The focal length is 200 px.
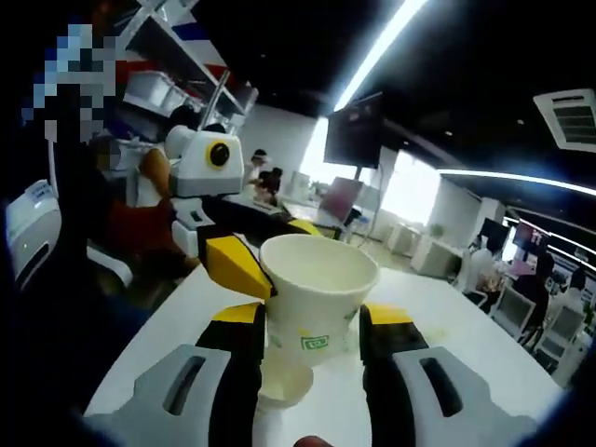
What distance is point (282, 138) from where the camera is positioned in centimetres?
462.1

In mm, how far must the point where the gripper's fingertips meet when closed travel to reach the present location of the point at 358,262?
32

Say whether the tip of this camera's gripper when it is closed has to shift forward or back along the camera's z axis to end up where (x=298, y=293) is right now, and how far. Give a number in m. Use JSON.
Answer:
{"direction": "back", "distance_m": 0.038}

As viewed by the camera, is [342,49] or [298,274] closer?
[298,274]

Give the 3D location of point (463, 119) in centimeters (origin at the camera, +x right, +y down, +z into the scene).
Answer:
(249.8, -157.7, 219.8)

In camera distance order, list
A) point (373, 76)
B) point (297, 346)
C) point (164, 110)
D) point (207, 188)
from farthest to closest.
point (373, 76) → point (164, 110) → point (207, 188) → point (297, 346)

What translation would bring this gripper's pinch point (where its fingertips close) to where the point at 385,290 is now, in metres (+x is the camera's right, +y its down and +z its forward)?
(0.264, 0.215, 0.525)

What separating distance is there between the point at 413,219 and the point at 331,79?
13.930 feet

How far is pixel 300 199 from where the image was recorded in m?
2.515

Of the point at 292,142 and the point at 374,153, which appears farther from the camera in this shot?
the point at 292,142

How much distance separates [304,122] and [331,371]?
16.607 ft

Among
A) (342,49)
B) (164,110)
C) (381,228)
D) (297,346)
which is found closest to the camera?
(297,346)

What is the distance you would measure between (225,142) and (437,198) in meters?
6.213

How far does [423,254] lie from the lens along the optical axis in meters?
3.478

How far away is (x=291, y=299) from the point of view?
0.092 m

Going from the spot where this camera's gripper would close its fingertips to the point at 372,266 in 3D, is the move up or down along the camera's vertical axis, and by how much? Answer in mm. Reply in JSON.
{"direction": "up", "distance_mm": 24}

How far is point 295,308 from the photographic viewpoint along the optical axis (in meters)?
0.093

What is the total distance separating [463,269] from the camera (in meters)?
1.627

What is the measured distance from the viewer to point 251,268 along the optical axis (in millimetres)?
98

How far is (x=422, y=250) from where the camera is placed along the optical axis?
11.657ft

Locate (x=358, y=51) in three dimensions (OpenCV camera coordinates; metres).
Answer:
(0.605, -2.074, 1.788)

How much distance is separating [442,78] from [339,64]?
4.813ft

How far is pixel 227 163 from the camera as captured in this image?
0.187m

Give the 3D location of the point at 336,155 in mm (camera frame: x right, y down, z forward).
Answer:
(156, -358, 1112)

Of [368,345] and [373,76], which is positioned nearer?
[368,345]

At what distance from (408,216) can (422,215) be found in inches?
19.33

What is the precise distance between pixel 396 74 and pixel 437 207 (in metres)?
4.318
